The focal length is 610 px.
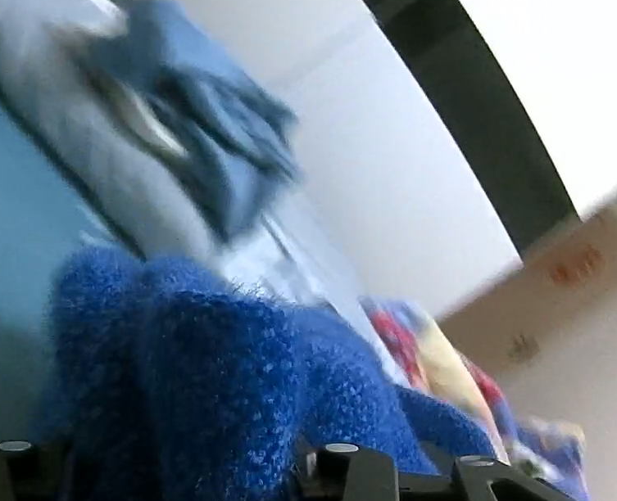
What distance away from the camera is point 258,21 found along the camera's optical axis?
5.917ft

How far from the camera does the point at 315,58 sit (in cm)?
187.4

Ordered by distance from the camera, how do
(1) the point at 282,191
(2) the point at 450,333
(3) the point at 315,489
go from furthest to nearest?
1. (2) the point at 450,333
2. (1) the point at 282,191
3. (3) the point at 315,489

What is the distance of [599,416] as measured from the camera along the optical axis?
8.824ft

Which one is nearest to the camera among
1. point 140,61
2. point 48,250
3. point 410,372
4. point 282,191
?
point 48,250

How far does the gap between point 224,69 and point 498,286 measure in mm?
3511

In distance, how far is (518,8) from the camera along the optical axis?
1892 mm

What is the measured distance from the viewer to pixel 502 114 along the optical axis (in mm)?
2015

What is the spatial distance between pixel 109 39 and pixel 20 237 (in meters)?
0.228

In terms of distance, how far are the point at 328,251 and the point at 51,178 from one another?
0.979m

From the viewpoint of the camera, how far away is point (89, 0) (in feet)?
2.284

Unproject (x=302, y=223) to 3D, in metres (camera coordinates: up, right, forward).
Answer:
(0.056, -0.012, 1.311)

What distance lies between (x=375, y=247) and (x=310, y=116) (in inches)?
19.84

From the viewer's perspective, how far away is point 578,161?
2.111 metres

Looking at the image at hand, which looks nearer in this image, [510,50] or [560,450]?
[560,450]

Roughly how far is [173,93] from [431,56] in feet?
5.172

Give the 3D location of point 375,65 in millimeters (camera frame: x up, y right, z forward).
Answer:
(588, 231, 1911)

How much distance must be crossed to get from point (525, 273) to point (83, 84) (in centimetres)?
364.0

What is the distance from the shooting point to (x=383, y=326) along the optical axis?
141.1 centimetres

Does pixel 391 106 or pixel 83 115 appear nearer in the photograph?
pixel 83 115

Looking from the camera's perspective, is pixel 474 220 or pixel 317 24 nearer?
pixel 317 24

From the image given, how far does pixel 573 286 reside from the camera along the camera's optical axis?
3432mm

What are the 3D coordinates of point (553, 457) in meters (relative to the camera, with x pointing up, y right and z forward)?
(-0.491, 0.628, 1.379)
